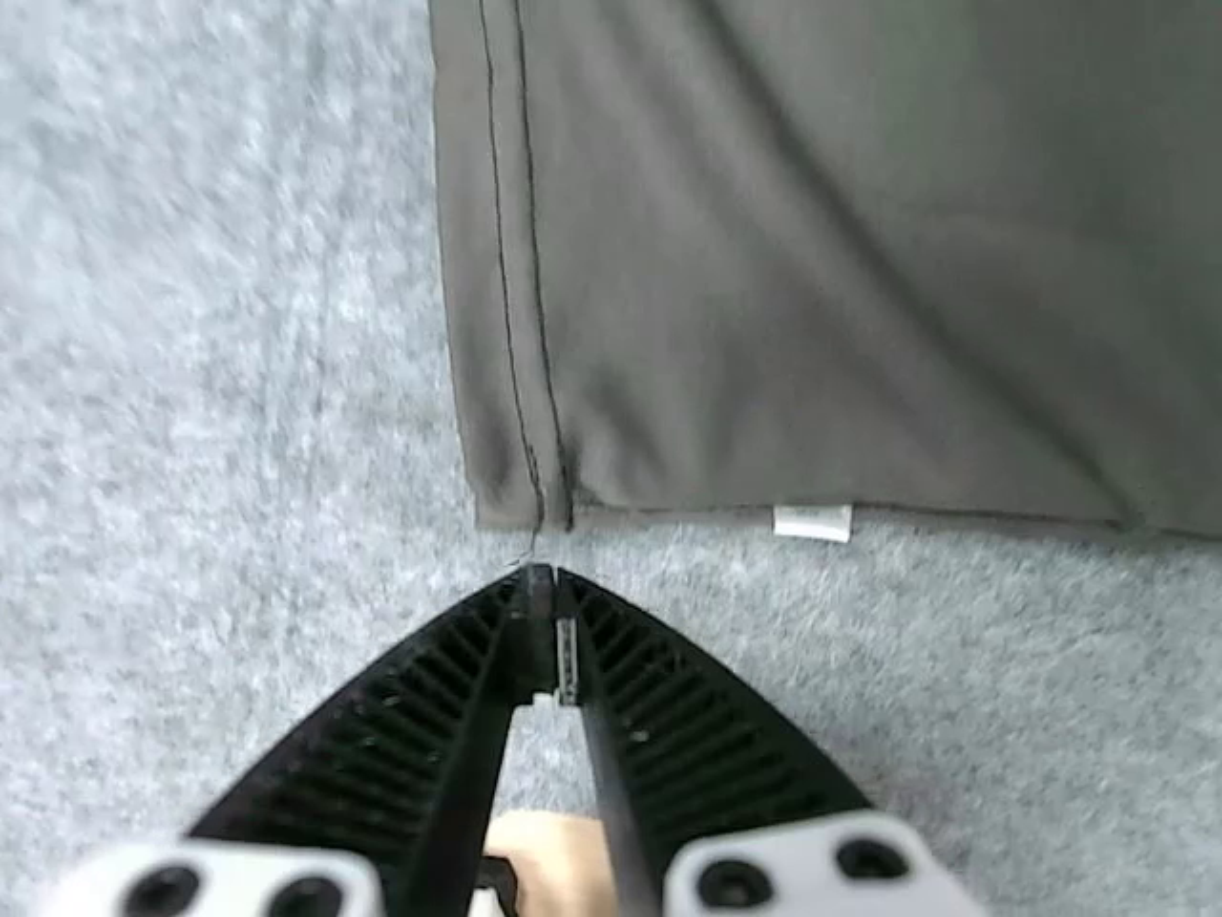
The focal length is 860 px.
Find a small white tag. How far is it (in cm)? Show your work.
Pixel: (829, 524)
Endpoints: (774, 523), (850, 523)
Span in pixels = 850 - 774 = 76 px
Real span: about 1.7 cm
Depth = focal length * real span / span in pixels = 860 * 1.7 / 76 = 19.2 cm
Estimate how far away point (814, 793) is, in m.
0.084
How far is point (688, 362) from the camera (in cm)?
18.3
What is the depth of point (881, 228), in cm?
17.6
